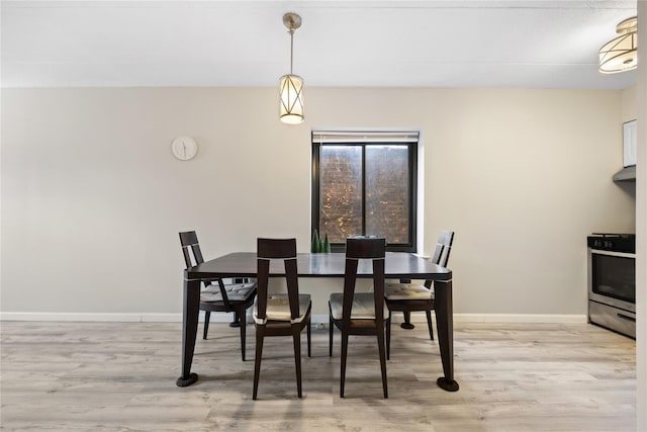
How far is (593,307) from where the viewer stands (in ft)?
10.0

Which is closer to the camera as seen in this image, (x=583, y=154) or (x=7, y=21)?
(x=7, y=21)

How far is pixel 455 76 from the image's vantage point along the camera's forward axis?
9.68 ft

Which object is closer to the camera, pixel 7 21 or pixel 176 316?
pixel 7 21

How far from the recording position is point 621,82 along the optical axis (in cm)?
299

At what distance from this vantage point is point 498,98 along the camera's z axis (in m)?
3.19

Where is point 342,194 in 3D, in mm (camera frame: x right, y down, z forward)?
(219, -249, 3477)

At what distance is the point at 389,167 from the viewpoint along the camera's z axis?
349 centimetres

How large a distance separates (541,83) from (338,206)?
2.46 m

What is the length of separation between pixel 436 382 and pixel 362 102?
267 cm

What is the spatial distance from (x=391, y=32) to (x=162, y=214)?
2.81 metres

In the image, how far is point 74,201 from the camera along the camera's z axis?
3.19 metres

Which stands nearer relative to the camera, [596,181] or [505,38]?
[505,38]

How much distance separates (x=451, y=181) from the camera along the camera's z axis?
3203 millimetres

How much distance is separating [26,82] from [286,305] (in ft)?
11.9

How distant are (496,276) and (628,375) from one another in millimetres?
1215

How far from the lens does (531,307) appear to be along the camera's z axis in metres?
3.16

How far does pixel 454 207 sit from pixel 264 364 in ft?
7.92

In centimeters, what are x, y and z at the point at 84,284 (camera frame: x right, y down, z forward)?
(-256, 74, 318)

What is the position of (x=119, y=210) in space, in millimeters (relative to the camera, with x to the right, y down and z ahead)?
(-2192, -54, 3195)

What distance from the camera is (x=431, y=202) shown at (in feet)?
10.5
